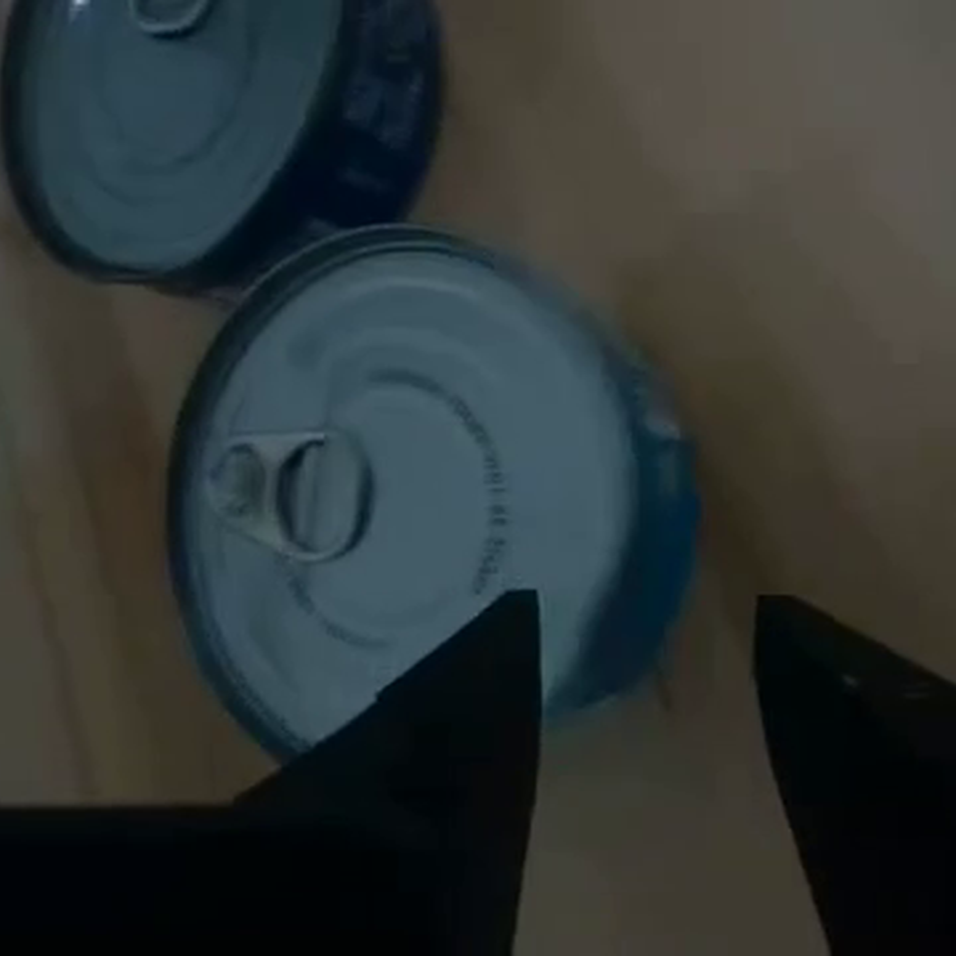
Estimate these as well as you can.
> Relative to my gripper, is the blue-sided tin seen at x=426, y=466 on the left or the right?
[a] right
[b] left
[b] left
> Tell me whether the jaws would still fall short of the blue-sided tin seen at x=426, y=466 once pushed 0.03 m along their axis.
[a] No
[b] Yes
[a] No
